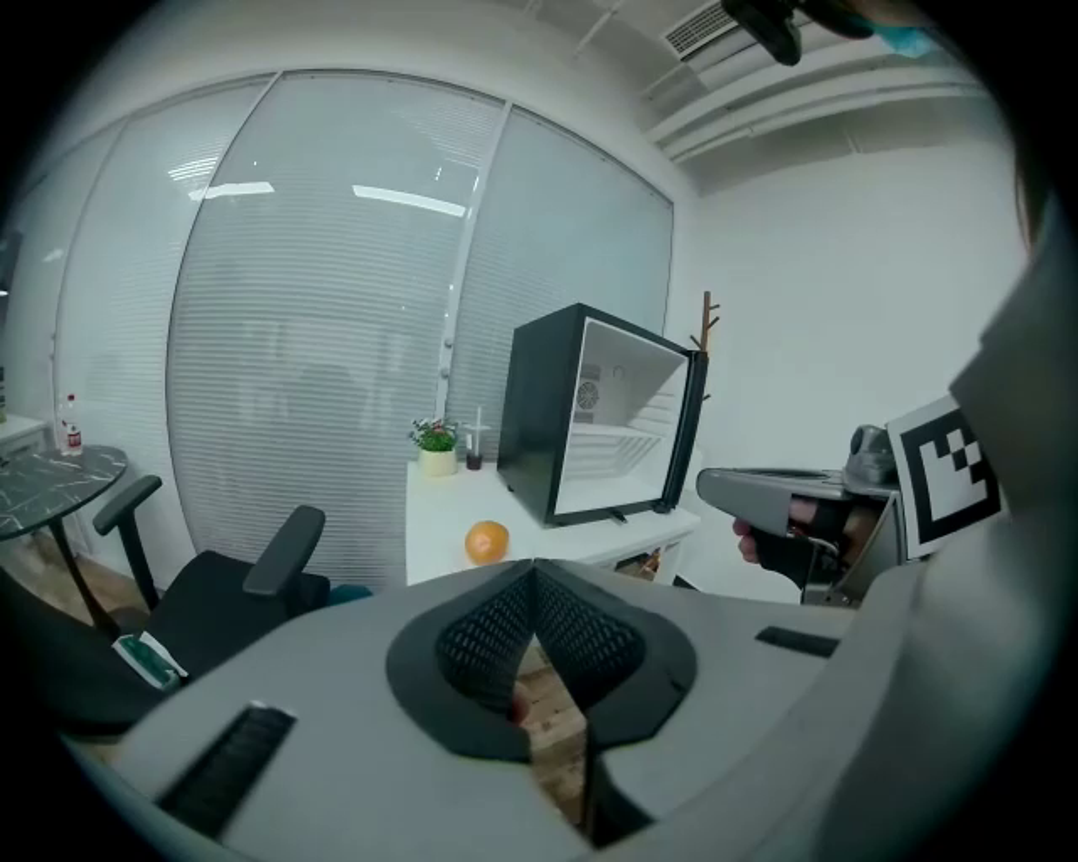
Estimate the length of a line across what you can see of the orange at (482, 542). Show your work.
True span ≈ 7.2 cm
Opposite edges: (465, 542), (509, 542)
Span in the image = 509 - 465 = 44 px
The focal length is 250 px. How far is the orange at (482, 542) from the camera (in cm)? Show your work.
Distance from the camera = focal length * true span / span in the image = 250 * 7.2 / 44 = 40.9 cm
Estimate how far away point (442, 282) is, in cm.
78.1
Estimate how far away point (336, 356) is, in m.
0.682
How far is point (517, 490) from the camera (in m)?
0.671
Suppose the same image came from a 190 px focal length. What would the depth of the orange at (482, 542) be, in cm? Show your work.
Distance from the camera = focal length * true span / span in the image = 190 * 7.2 / 44 = 31.1 cm
